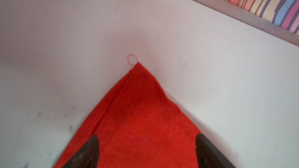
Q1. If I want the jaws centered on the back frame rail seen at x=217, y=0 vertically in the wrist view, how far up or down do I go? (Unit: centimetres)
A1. To bring the jaws onto the back frame rail seen at x=217, y=0 vertically in the wrist view, the gripper should travel 9.5cm up.

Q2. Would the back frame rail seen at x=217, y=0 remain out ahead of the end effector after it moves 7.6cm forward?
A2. yes

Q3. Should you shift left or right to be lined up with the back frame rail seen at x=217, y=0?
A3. To line up with the back frame rail seen at x=217, y=0, the gripper must shift right.

